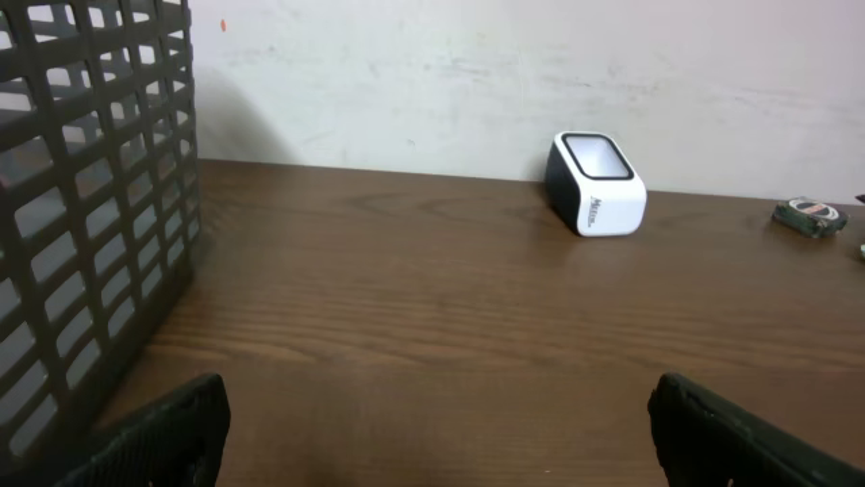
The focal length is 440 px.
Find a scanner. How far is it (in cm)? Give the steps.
Position in the image: (596, 183)
Endpoints: (544, 183), (644, 183)
Span in pixels = 644 - 544 = 100 px
Physical span ≈ 11.9 cm
Distance = focal length × physical span / span in pixels = 440 × 11.9 / 100 = 52.4 cm
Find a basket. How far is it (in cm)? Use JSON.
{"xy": [81, 215], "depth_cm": 21.2}
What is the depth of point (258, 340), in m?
0.326
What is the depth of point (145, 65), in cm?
26.5
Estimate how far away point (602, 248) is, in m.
0.495
